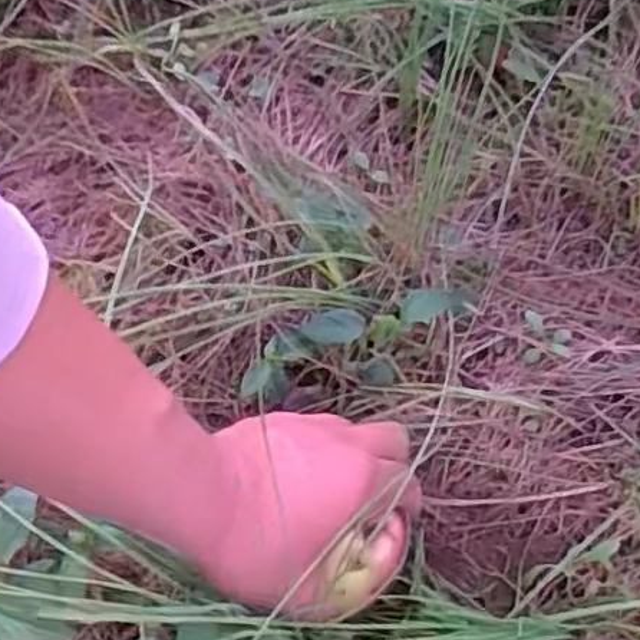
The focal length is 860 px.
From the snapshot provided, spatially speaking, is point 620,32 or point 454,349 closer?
point 454,349

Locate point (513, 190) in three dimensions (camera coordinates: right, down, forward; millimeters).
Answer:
(127, -84, 569)

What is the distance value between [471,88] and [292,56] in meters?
0.14

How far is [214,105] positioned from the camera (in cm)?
64.1

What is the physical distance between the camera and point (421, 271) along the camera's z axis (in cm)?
55.9

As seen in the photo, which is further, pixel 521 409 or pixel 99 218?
pixel 99 218

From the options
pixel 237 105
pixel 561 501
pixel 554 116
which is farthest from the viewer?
pixel 237 105

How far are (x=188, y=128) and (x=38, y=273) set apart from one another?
36.7 centimetres

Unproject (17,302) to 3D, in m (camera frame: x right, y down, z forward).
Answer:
(-0.097, -0.005, 0.284)

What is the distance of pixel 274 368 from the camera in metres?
0.56

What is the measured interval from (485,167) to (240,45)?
207 mm

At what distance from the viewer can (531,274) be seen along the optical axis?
21.84 inches

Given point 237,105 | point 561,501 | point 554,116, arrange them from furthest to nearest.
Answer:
point 237,105 → point 554,116 → point 561,501

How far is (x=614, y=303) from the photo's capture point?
0.55 m

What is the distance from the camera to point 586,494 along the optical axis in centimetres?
51.1

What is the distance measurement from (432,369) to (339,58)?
256mm

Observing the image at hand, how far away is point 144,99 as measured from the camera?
663 mm

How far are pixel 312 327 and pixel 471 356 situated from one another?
111 millimetres

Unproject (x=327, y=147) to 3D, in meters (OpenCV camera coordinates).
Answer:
(0.006, -0.126, 0.646)

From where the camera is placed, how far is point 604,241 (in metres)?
0.58

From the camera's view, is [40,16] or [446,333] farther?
[40,16]

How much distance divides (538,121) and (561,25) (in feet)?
0.27

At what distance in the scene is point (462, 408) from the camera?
20.11 inches
